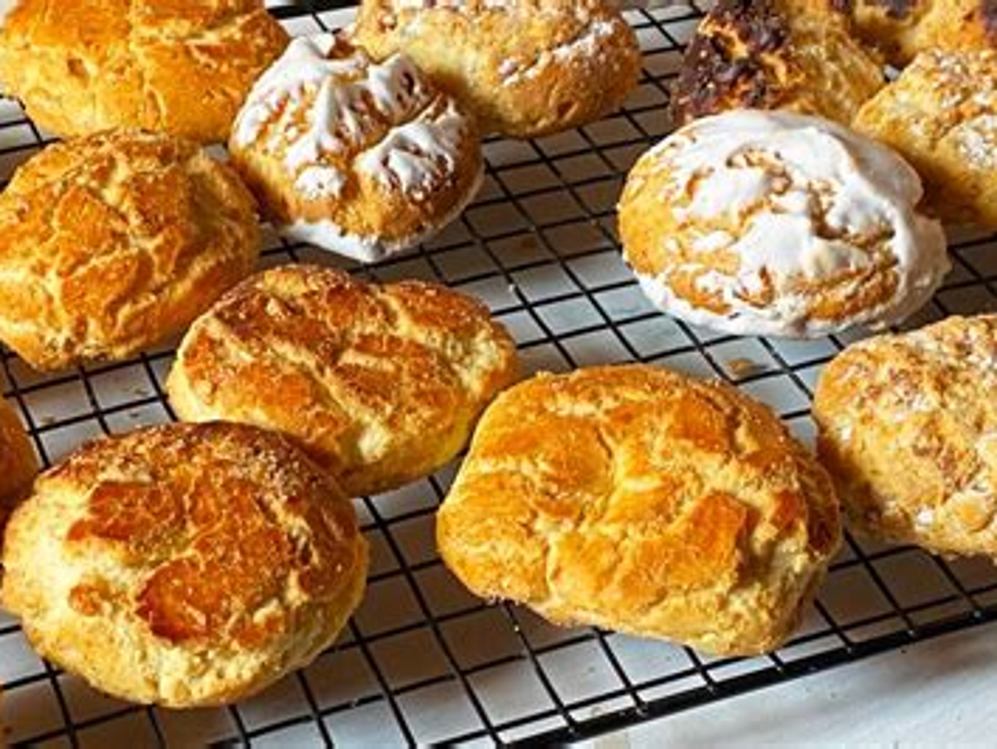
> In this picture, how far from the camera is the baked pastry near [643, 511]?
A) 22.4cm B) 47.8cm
B) 47.8cm
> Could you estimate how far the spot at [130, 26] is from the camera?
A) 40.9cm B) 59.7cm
B) 59.7cm
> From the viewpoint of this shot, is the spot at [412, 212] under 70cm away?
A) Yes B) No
A) Yes
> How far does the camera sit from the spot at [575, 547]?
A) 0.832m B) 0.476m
B) 0.476m
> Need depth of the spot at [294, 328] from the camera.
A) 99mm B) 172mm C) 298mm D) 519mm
D) 519mm
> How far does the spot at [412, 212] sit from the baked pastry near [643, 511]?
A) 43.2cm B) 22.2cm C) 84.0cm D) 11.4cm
D) 11.4cm
